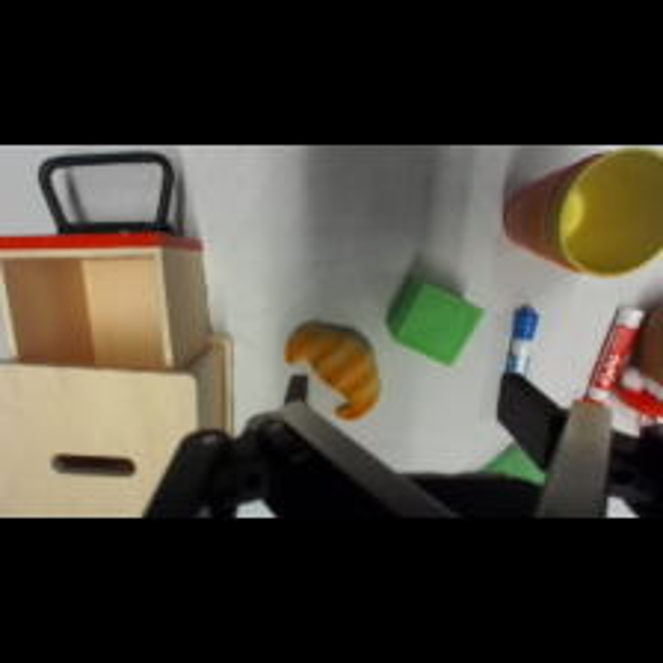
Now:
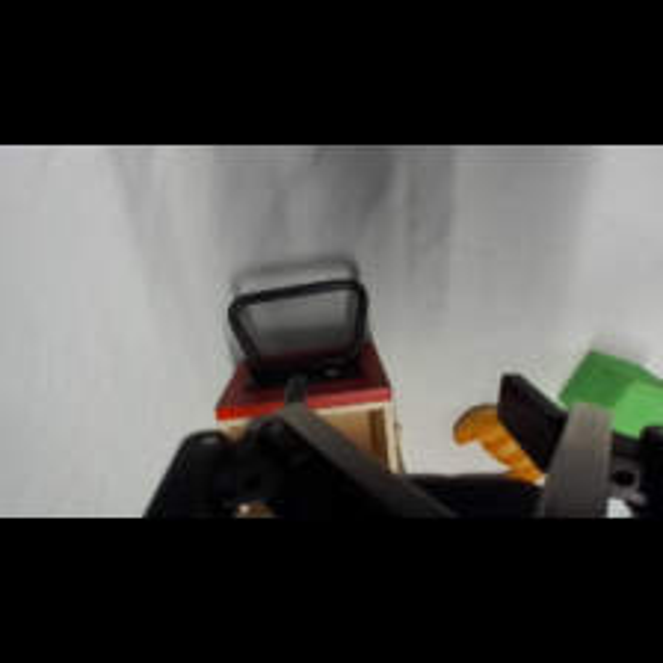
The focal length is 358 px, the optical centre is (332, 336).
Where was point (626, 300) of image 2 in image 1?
[436, 223]
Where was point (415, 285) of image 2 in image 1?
[238, 184]
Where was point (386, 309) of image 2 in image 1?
[211, 206]
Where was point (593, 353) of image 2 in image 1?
[413, 276]
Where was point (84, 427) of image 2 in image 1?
out of view
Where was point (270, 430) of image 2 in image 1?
on the gripper
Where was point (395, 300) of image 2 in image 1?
[219, 197]
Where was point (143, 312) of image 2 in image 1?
out of view
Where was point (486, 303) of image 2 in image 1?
[306, 211]
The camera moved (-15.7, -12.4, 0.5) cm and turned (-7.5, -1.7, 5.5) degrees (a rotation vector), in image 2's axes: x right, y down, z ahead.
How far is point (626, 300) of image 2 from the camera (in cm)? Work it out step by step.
Same point in image 1: (436, 223)
Lens distortion: small
Without the rotation = (436, 223) rotated by (7.5, 1.7, -5.5) degrees = (439, 157)
Shift in x = 439 - 626 = -187 px
Pixels from centre = 439 - 332 = 107 px
Depth = (focal length * move right - pixels from centre * move ahead) / shift = (358 * (-15.7) - 107 * 0.5) / (-187) = (-5620.6 - 53.5) / (-187) = -5674.1 / (-187) = 30.3 cm
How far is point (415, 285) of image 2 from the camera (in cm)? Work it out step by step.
Same point in image 1: (238, 184)
Lens distortion: small
Without the rotation = (238, 184) rotated by (7.5, 1.7, -5.5) degrees = (226, 137)
Shift in x = 226 - 415 = -189 px
Pixels from centre = 226 - 332 = -106 px
Depth = (focal length * move right - pixels from centre * move ahead) / shift = (358 * (-15.7) - (-106) * 0.5) / (-189) = (-5620.6 - (-53)) / (-189) = -5567.6 / (-189) = 29.5 cm
